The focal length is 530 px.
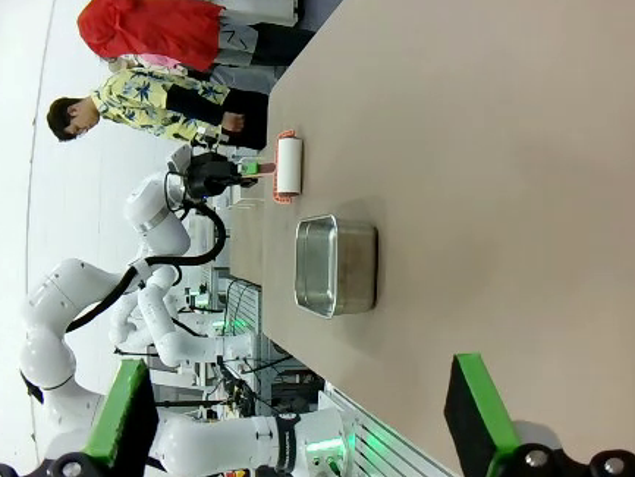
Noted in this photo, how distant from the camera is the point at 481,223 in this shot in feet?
1.436

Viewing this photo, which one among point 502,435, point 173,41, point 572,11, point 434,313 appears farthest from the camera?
point 173,41

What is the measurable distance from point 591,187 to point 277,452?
91.0 centimetres

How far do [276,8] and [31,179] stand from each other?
2689mm

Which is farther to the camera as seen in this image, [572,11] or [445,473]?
[445,473]

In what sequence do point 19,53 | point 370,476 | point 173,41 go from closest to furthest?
point 370,476, point 173,41, point 19,53

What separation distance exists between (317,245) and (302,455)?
0.515 meters

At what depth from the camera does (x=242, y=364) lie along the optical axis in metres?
2.265

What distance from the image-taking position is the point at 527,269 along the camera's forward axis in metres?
0.379

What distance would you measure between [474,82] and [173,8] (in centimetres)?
279.8

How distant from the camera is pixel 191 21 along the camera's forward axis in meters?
2.864

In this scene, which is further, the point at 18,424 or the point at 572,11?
the point at 18,424

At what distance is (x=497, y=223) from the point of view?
0.416 metres

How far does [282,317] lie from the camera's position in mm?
1077

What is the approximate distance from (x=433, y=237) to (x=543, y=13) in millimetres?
240

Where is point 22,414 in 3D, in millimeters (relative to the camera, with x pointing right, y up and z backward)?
(-2828, -1705, -4388)

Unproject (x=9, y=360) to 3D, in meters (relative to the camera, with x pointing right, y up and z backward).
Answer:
(-2.893, -1.157, -4.345)

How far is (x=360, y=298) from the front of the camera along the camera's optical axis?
0.625 m

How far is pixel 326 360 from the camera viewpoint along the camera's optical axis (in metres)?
0.802

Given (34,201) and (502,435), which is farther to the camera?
(34,201)

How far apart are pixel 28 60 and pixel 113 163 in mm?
1312

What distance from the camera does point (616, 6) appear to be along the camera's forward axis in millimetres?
284

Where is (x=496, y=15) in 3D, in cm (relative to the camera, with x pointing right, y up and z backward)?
(15.4, 19.0, -41.1)
